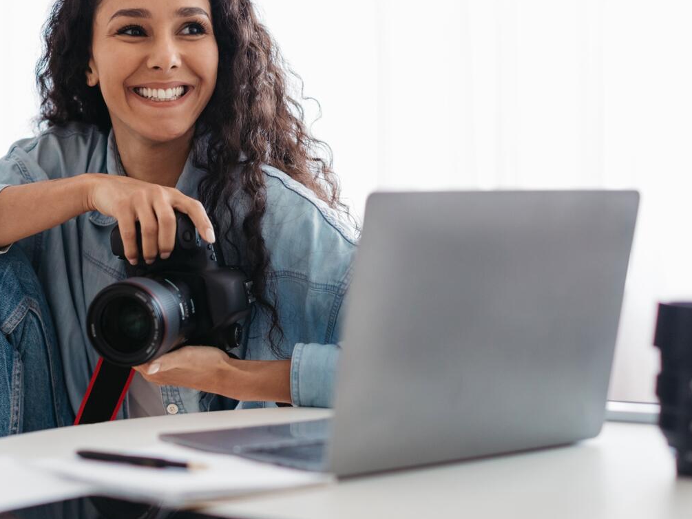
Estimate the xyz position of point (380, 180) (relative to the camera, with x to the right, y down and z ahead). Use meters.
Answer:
(0.09, -0.20, 2.83)

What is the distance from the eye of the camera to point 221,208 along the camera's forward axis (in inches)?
58.5

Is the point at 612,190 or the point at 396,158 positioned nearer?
the point at 612,190

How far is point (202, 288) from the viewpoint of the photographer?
112 centimetres

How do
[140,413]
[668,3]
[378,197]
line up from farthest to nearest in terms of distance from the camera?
[668,3] → [140,413] → [378,197]

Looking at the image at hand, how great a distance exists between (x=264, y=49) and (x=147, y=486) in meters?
1.14

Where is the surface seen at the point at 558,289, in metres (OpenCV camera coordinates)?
(0.16, 0.02, 0.85)

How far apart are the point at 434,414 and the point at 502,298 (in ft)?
0.32

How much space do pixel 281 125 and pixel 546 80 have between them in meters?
1.12

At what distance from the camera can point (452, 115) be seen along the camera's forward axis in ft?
9.09

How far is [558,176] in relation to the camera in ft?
8.73

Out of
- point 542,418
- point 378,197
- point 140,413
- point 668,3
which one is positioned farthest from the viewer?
point 668,3

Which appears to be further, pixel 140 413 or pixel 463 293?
pixel 140 413

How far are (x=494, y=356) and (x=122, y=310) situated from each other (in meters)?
0.38

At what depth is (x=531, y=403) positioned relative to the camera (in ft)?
2.86

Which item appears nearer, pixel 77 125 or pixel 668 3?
pixel 77 125

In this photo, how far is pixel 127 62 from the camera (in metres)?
1.55

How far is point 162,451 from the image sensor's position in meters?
0.82

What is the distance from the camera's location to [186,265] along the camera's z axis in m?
1.15

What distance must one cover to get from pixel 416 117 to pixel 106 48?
133 centimetres

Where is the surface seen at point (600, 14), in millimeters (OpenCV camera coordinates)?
(591, -571, 2614)

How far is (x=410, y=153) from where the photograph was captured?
2.80m

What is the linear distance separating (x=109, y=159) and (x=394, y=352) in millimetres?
959
